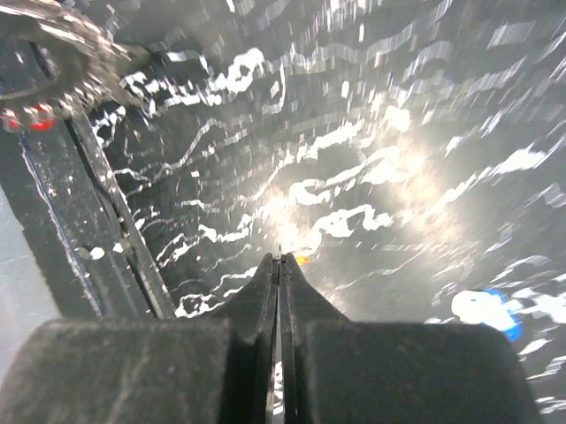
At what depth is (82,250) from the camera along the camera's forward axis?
15.46 inches

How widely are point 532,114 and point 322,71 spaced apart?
17.4 centimetres

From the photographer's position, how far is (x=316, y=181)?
1.052 feet

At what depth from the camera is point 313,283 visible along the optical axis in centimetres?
33.3

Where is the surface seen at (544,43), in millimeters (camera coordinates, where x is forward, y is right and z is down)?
(264, 201, -132)

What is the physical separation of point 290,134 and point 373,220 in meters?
0.109

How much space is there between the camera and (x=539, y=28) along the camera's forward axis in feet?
0.865

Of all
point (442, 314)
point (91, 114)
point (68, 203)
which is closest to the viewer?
point (442, 314)

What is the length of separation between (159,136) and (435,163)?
26.6cm

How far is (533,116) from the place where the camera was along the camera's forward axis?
0.890ft

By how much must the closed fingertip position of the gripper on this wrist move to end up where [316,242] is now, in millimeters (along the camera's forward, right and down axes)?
(178, 32, 6)

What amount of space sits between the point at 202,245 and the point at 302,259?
105mm

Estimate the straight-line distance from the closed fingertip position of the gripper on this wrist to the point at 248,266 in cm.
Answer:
20.3

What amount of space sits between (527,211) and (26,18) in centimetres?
36.4

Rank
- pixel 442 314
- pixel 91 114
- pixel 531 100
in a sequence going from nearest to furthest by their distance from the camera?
1. pixel 531 100
2. pixel 442 314
3. pixel 91 114

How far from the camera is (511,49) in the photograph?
0.270m

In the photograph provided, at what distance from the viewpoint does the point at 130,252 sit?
387 millimetres

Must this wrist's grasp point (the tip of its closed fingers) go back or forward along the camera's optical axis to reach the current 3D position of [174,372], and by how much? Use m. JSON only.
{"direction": "back", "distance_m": 0.119}

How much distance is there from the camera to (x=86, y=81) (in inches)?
10.09

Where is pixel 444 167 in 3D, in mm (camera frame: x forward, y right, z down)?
(292, 136, -41)

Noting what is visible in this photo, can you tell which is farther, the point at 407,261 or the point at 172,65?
the point at 172,65

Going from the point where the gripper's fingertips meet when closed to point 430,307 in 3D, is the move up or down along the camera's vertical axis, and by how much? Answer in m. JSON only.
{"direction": "down", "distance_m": 0.063}

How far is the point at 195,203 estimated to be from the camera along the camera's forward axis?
35.4 centimetres

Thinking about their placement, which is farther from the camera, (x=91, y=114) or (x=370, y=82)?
(x=91, y=114)

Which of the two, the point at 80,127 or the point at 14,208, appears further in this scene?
the point at 14,208

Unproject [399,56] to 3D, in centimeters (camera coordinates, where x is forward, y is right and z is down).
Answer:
(29.0, 9.8, -13.5)

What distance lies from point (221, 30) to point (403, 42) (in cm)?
16.7
